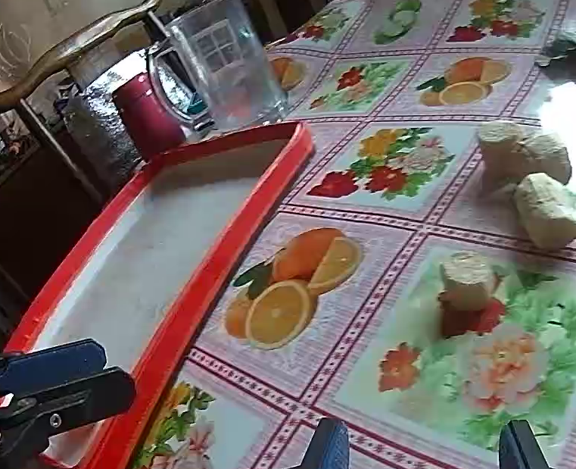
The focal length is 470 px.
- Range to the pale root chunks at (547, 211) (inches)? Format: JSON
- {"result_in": 7.5}
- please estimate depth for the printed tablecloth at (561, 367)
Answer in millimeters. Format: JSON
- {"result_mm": 155}
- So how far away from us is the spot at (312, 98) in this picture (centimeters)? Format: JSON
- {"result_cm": 50.1}
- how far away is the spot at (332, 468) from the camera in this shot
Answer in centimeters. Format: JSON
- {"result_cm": 9.8}
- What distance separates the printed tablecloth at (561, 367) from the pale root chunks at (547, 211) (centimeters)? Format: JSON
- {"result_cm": 7.5}
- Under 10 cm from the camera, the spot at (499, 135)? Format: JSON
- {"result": false}
